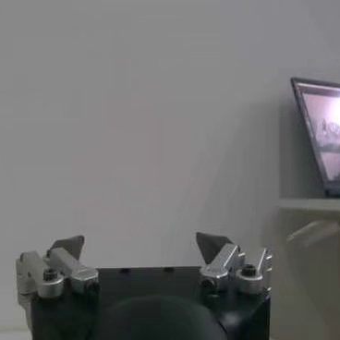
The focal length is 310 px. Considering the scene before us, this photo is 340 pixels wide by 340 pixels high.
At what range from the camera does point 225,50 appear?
69.2cm

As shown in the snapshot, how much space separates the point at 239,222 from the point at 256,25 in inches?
17.72

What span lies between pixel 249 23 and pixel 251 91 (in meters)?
0.16

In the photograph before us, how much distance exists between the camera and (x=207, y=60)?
67.2 centimetres

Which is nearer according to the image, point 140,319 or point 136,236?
point 140,319

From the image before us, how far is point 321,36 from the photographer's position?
80.6 cm

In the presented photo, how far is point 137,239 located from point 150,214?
2.17 inches

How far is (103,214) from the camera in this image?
0.56 metres

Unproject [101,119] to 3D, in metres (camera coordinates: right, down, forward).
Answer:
(-0.132, -0.096, 0.572)

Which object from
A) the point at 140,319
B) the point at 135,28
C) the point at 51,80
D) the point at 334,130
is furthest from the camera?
the point at 334,130

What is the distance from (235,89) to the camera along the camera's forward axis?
69.4 centimetres

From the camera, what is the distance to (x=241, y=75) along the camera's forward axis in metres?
0.70

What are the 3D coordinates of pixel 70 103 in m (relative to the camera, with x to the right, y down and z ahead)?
(-0.185, -0.125, 0.551)

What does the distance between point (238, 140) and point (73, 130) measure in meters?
0.35

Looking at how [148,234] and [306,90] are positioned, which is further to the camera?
[306,90]

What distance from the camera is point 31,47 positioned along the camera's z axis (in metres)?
0.53

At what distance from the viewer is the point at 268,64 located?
0.73 metres

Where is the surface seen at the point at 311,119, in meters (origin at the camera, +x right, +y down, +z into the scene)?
(0.297, -0.106, 0.685)

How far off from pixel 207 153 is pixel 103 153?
22.0 cm

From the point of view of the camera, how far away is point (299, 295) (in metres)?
0.71

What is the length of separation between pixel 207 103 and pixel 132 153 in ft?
0.66

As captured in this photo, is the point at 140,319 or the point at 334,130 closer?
the point at 140,319

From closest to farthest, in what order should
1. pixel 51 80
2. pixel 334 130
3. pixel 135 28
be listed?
pixel 51 80 → pixel 135 28 → pixel 334 130
